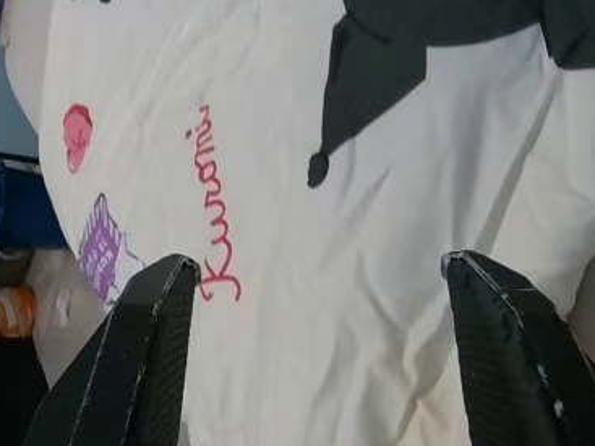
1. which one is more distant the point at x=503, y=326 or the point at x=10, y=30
the point at x=10, y=30
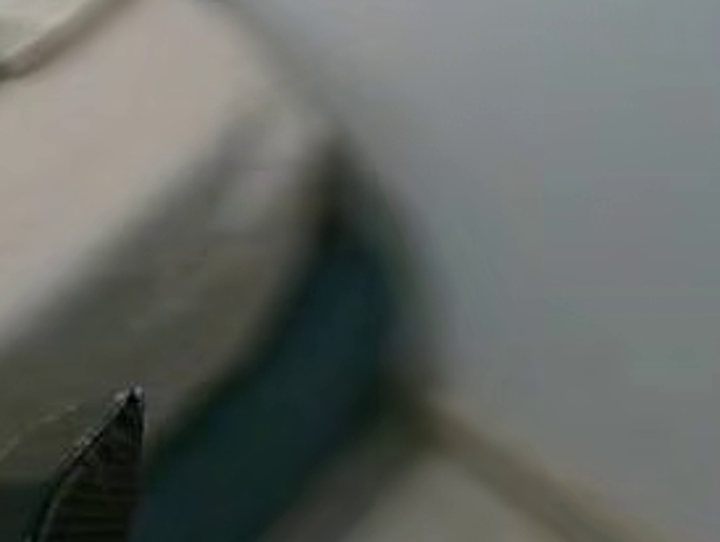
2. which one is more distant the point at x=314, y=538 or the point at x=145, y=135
the point at x=314, y=538
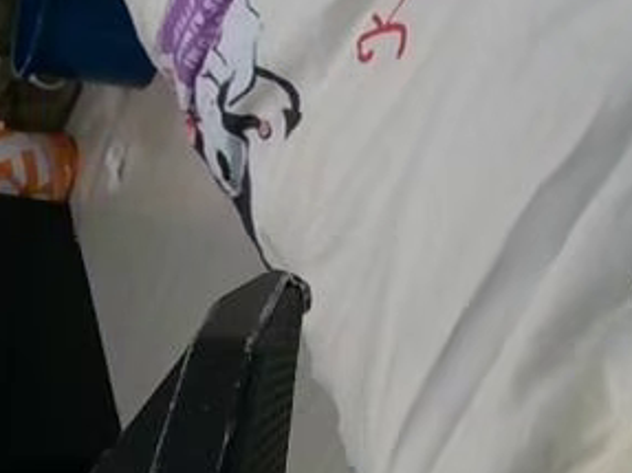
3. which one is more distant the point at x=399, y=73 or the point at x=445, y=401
the point at x=399, y=73
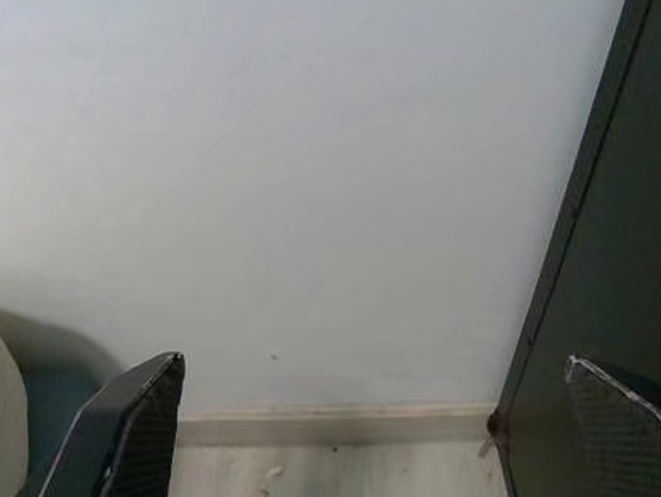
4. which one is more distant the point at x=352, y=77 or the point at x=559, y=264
the point at x=559, y=264
